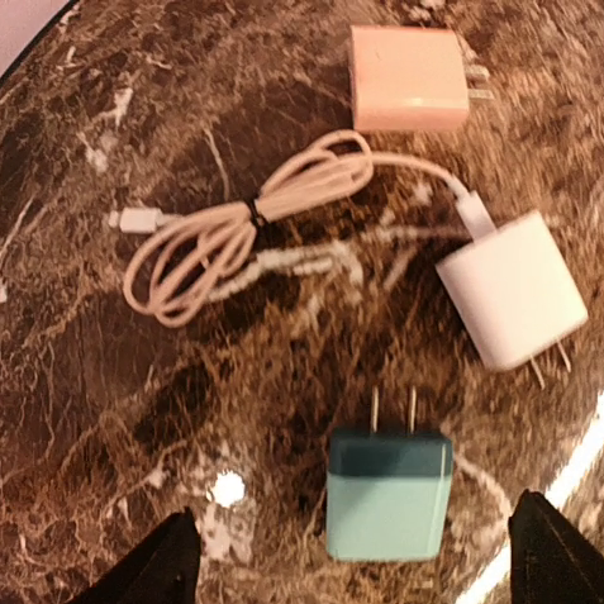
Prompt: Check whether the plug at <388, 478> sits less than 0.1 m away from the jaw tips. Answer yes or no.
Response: yes

